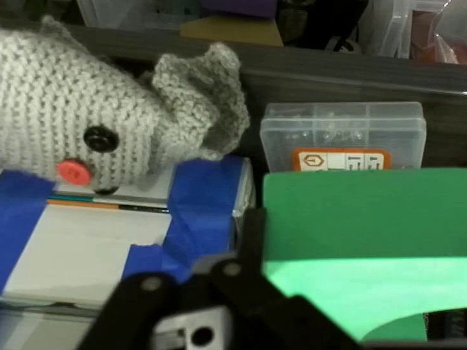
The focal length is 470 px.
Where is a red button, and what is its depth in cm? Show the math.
Location: (75, 174)
Opposite edges: (56, 168), (90, 175)
Apparent size = sqrt((90 - 56)^2 + (175 - 168)^2) = 35 px
True size: about 1.9 cm
Depth = focal length * true size / apparent size = 470 * 1.9 / 35 = 25.5 cm
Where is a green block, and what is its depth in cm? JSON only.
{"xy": [382, 246], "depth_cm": 14.1}
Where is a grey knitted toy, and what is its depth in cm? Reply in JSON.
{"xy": [32, 110], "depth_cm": 23.9}
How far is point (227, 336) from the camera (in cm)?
11.5
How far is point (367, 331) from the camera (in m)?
0.166
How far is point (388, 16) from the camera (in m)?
0.419
